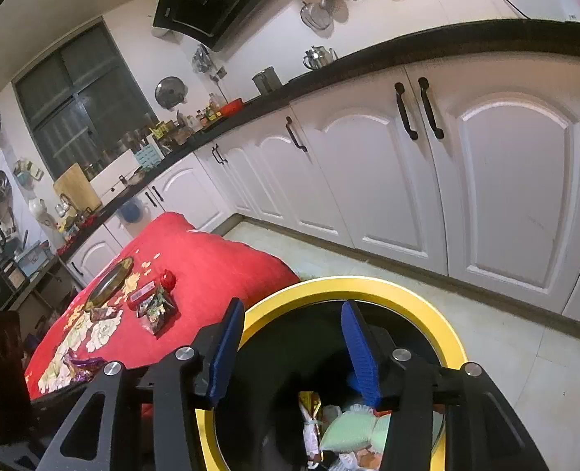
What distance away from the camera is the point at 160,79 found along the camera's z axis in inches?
71.28

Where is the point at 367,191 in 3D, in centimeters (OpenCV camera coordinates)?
(22.3, -12.8, 70.1)

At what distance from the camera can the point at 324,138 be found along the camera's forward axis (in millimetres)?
677

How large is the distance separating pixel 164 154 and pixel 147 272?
6.364 ft

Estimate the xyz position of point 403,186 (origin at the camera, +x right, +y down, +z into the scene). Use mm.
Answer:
(283, -125, 579)

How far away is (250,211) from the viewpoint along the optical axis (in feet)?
5.364

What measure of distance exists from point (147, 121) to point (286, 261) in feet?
6.108

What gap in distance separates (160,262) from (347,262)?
31.73 inches

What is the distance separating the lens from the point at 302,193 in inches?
38.99

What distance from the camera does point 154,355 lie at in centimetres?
24.3

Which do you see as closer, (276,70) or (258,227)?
(276,70)

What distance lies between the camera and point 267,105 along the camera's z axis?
29.05 inches

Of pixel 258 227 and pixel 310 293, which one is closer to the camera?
pixel 310 293

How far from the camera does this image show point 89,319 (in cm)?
39.2

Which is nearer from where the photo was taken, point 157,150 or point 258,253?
point 258,253

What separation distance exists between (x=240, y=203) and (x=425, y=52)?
1493 millimetres

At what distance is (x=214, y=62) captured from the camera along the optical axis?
1682mm

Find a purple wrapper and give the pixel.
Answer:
(83, 368)
